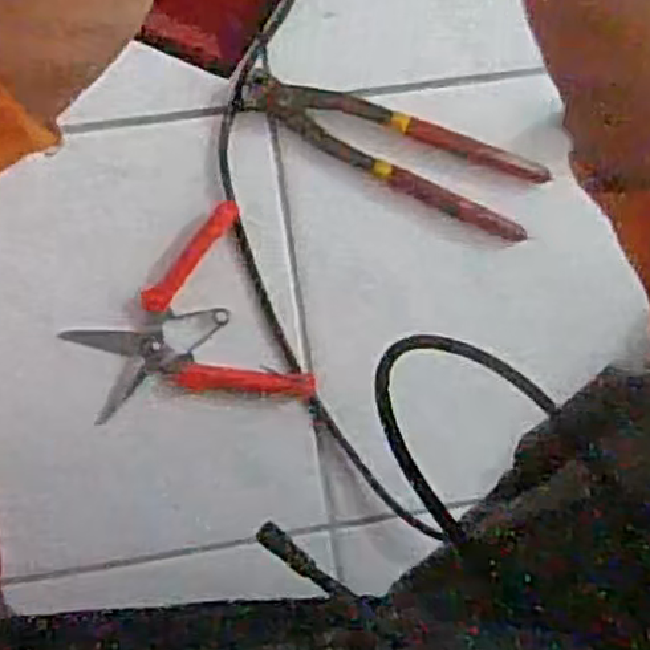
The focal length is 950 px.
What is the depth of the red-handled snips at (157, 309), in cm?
65.8
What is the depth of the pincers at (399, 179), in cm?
66.8
